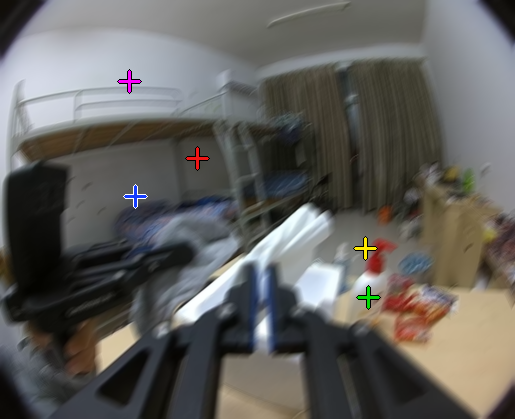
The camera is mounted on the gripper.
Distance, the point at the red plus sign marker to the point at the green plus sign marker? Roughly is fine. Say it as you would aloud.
Two hundred ninety centimetres.
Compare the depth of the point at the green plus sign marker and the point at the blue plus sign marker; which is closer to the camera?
The point at the green plus sign marker.
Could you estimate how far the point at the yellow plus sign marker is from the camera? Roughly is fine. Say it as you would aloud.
Two hundred ten centimetres.
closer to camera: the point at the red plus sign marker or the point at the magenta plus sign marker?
The point at the magenta plus sign marker.
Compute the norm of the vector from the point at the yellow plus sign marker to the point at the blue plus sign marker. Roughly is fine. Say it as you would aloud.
Two hundred seventy-three centimetres.
